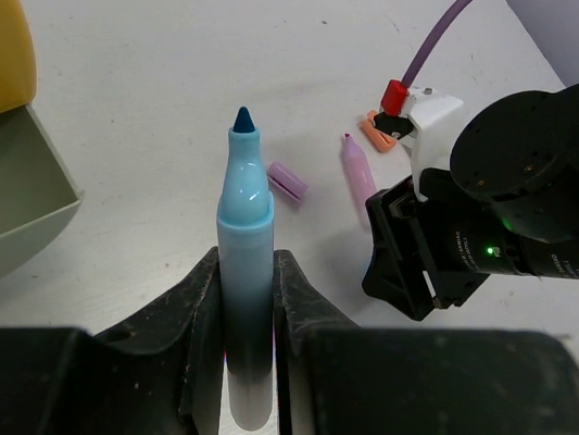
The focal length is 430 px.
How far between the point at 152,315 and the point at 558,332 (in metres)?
0.510

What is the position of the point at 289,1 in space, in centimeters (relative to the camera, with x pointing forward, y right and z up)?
(50.8, 0.0, 26.0)

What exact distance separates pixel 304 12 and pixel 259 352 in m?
0.483

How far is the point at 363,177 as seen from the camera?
0.431 m

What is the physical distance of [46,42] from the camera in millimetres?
367

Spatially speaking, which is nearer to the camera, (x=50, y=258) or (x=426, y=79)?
(x=50, y=258)

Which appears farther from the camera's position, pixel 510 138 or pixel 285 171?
pixel 285 171

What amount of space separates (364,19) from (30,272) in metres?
0.482

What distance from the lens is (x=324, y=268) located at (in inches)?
15.38

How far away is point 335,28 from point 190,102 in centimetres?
22.7

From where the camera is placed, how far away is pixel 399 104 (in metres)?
0.293

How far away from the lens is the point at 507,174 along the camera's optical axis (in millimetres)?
198

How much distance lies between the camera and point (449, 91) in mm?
558

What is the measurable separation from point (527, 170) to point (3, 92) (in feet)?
0.882

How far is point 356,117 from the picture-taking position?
0.477 m

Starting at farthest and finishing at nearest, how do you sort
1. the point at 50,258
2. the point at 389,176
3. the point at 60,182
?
the point at 389,176 → the point at 50,258 → the point at 60,182

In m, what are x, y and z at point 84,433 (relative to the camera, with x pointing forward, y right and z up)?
(0.042, -0.021, -0.022)

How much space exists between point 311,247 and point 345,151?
4.48 inches

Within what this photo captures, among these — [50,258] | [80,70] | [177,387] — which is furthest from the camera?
[80,70]

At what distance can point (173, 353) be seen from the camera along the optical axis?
64 mm

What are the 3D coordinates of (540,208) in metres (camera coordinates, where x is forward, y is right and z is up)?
(0.199, 0.114, 0.004)

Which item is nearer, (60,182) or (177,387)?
(177,387)

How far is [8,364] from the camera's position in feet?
0.105
